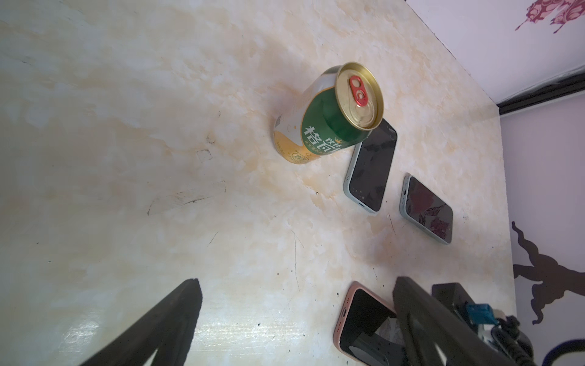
1. Suppose the image is mirrored top-to-bottom; is the pink-cased phone at 356,285 then positioned higher in it than the bare phone at 425,210?
yes
2. Would a small move of the gripper to the camera's left take it farther from the pink-cased phone at 356,285?
yes
3. For a loop over y counting down from height-1 in top-left-origin pixel coordinates, which is reached first, the pink-cased phone at 356,285 or the bare phone at 425,210?
the pink-cased phone
4. Stitching this image onto the left end of a panorama, would the bare phone at 425,210 sit nearer the stitch line than the far edge?
yes
